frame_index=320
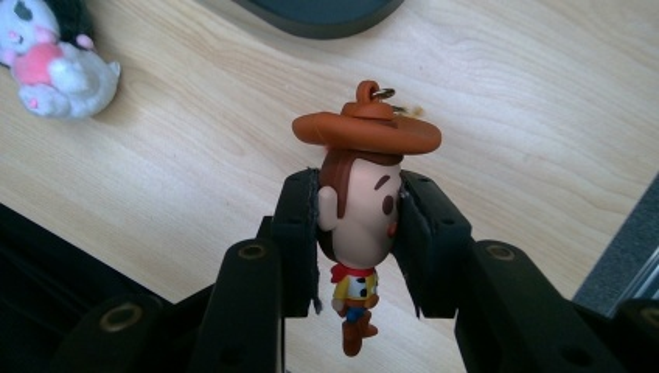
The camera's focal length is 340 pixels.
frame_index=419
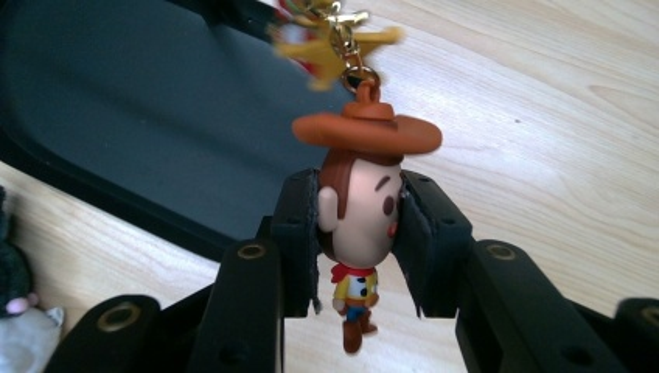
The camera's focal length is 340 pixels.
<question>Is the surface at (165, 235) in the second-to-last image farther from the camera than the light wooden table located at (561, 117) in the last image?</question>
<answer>Yep.</answer>
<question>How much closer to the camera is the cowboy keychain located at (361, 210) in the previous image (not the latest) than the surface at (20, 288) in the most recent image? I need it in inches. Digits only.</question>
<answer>5.1</answer>
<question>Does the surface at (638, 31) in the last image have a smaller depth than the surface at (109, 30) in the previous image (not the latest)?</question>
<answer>Yep.</answer>
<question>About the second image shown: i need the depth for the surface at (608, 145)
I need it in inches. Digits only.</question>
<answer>8.6</answer>
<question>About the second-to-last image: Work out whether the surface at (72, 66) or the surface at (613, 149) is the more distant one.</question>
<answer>surface at (613, 149)</answer>
